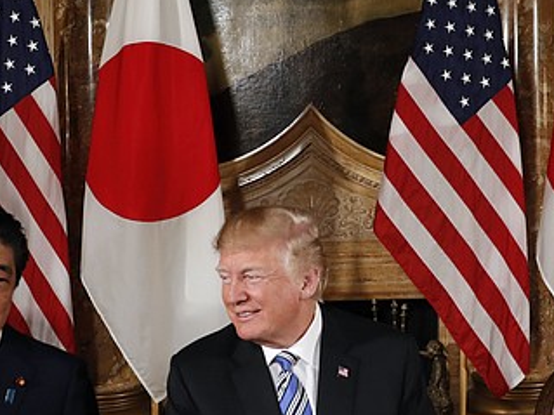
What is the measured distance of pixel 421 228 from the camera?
14.9ft

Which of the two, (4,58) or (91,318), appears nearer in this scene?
(4,58)

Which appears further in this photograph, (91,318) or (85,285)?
(91,318)

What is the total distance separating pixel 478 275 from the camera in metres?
4.59

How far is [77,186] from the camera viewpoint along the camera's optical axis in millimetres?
5579

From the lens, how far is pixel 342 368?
2.78 meters

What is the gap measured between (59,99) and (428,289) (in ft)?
7.18

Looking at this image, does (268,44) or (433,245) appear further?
(268,44)

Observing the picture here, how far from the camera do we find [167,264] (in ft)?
15.5

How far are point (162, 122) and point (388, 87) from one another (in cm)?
222

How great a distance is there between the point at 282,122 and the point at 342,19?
2.40 feet

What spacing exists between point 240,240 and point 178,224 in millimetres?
1967

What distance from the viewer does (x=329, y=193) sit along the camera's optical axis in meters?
6.20

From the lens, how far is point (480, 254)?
15.1ft

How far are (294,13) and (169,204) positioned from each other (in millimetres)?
2244

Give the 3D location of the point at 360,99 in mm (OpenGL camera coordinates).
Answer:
(515, 661, -6535)

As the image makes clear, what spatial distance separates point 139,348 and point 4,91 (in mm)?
1235

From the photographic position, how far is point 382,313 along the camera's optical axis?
6611 mm

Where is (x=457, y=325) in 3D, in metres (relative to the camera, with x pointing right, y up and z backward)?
(0.79, -0.52, -4.57)

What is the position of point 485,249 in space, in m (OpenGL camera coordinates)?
(0.92, -0.18, -4.60)

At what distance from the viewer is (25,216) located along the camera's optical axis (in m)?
4.61
